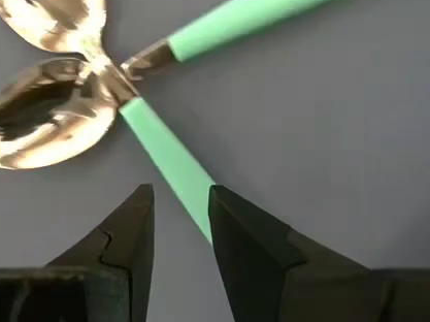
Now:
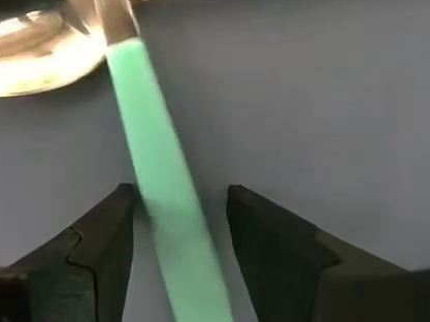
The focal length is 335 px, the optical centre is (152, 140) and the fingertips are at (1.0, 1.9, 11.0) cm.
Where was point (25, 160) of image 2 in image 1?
[78, 204]
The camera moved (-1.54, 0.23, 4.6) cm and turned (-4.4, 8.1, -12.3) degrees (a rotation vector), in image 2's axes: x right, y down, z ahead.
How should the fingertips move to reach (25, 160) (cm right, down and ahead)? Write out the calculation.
In image 1: (78, 204)
Lens distortion: small
Without the rotation = (78, 204) rotated by (4.4, -8.1, 12.3) degrees = (18, 157)
Parallax in x = 18 - 25 = -7 px, too small to triangulate
Depth ≈ 10.2 cm
Right of the camera = (x - centre x) × depth / focal length = (25 - 152) × 10.2 / 335 = -3.9 cm
Down from the camera = (y - centre y) × depth / focal length = (160 - 140) × 10.2 / 335 = 0.6 cm
From the fingertips = (right, down, depth) - fingertips = (-3.9, 0.6, 10.2) - (1.0, 1.9, 11.0) = (-4.9, -1.3, -0.8) cm
Between the fingers? maybe
